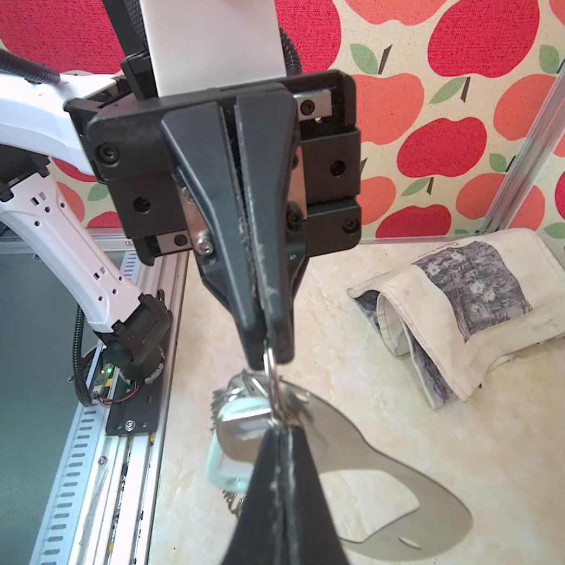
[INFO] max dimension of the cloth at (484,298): 348 mm
